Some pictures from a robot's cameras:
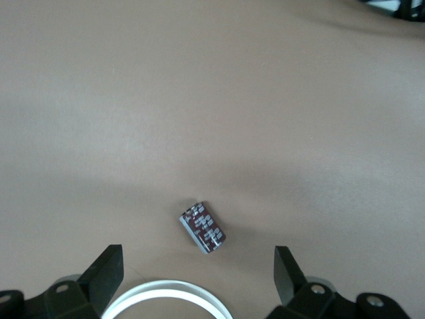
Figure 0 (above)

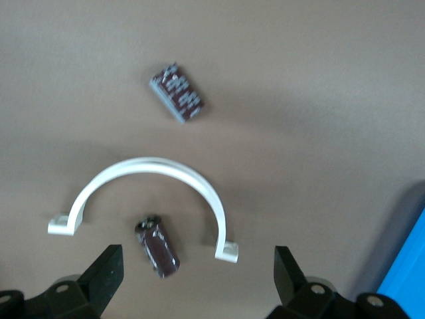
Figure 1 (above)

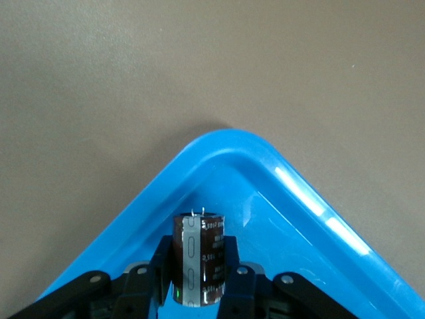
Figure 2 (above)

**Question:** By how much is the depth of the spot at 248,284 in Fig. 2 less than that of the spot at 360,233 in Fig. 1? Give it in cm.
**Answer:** 20.8

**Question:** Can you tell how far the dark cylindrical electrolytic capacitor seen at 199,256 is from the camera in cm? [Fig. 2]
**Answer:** 13.4

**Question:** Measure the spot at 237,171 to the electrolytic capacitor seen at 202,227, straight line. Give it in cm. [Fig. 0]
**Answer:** 7.3

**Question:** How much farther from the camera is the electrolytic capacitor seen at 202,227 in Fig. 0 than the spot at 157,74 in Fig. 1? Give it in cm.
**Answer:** 3.9

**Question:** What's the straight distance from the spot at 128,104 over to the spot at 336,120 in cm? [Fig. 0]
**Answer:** 23.3

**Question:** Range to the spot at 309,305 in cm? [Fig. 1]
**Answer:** 9.5

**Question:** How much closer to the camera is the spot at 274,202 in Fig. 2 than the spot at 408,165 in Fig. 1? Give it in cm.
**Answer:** 11.7

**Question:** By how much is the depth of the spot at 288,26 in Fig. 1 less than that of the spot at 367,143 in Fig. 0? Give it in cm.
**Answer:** 5.1

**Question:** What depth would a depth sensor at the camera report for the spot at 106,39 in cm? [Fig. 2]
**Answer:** 16.6

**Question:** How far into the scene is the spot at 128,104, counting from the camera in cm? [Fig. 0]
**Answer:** 28.1

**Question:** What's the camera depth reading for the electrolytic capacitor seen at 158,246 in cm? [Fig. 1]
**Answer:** 27.0

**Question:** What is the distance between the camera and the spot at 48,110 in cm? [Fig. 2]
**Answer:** 16.8

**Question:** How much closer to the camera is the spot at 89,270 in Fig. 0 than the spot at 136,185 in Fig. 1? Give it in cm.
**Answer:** 15.2

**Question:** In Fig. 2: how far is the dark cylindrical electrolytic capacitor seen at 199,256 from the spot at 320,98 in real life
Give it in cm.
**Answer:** 13.0

